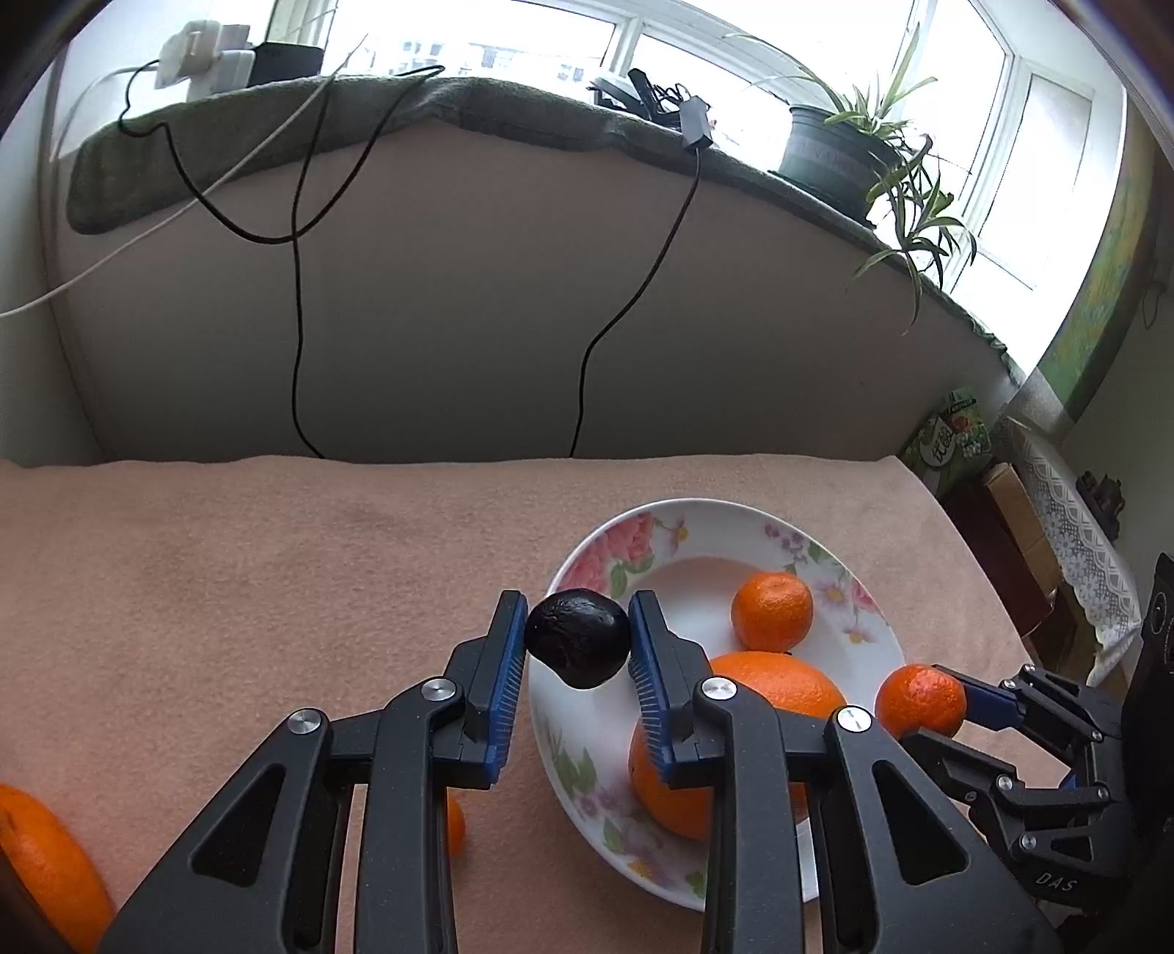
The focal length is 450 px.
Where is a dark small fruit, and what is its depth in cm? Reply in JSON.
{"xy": [577, 630], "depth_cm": 11.0}
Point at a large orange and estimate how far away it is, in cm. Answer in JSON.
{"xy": [797, 687], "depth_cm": 11.2}
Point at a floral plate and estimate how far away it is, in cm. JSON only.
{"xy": [690, 551], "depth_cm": 20.2}
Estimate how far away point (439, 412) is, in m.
0.365
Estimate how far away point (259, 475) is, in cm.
18.6
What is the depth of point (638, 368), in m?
0.395
